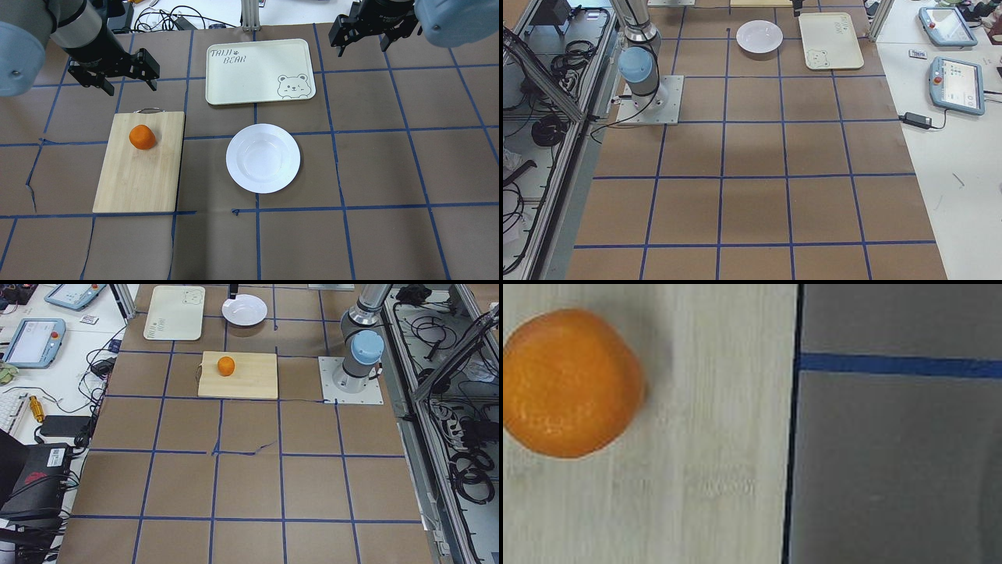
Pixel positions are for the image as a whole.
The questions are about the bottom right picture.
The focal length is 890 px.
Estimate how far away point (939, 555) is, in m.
0.498
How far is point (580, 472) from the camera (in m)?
0.486
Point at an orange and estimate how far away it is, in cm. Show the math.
Location: (565, 384)
Edge pixels: (513, 333), (617, 437)
Size in pixels = sqrt((617 - 513)^2 + (437 - 333)^2) = 147 px
True size: about 7.0 cm
Distance = focal length * true size / size in pixels = 890 * 7.0 / 147 = 42.4 cm
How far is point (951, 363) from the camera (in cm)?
48.9
